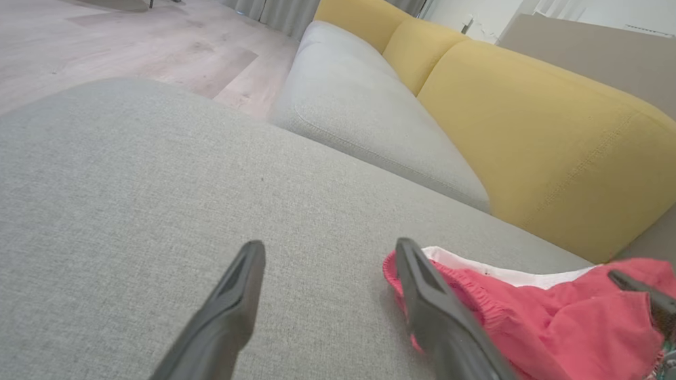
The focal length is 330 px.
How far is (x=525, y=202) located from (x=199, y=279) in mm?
764

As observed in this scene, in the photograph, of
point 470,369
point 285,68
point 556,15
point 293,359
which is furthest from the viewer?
point 285,68

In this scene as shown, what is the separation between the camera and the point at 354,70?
46.36 inches

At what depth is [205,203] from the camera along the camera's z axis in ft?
0.90

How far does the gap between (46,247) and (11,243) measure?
0.061 feet

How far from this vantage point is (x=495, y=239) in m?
0.47

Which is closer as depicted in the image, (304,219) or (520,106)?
(304,219)

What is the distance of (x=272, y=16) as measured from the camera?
2988mm

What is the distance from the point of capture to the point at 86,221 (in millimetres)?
216

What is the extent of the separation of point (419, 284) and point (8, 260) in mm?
228

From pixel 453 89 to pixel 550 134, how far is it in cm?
58.2

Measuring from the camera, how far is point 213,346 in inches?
2.64

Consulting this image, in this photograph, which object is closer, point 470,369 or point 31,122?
point 470,369

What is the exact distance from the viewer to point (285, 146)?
0.43 metres

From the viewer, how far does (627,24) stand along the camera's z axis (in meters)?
1.36

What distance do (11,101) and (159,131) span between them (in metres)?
0.80

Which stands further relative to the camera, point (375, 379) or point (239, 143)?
point (239, 143)

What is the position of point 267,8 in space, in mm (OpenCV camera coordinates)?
(-628, -1619, 2956)

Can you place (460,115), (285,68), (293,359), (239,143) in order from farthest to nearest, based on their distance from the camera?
1. (285,68)
2. (460,115)
3. (239,143)
4. (293,359)

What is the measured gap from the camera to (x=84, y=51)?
1124 mm

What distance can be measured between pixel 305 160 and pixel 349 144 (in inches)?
10.97

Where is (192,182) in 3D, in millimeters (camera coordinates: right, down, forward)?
(-129, -6, 289)

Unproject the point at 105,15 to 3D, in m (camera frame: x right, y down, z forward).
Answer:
(-1.060, -0.797, 1.459)
